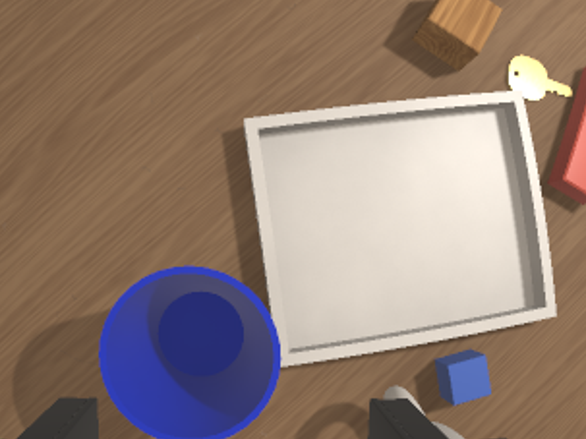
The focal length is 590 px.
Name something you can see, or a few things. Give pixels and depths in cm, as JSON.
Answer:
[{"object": "tray", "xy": [399, 223], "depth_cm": 32.5}, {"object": "cup", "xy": [190, 354], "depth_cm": 30.8}, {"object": "block", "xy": [457, 24], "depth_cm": 30.5}, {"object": "cube", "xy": [463, 376], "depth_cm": 30.2}, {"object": "key", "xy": [532, 80], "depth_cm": 34.0}]

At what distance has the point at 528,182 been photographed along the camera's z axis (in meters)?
0.32

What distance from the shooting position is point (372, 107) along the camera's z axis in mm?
313

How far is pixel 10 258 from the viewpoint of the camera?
1.004ft

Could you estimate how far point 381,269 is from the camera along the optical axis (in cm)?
32.2

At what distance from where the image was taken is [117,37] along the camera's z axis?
0.32 m

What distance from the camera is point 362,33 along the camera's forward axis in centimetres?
33.5

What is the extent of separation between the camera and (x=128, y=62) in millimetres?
320

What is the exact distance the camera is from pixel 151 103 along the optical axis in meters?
0.32
